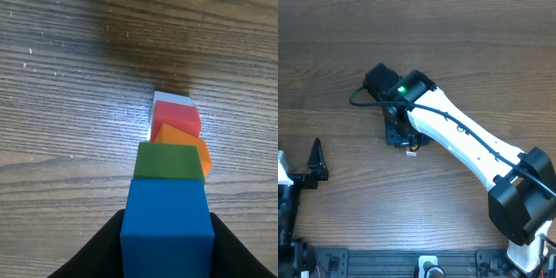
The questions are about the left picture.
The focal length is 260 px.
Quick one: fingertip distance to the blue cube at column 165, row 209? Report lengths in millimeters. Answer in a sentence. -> From the fingertips, the distance to the blue cube at column 165, row 209 comes to 23 mm.
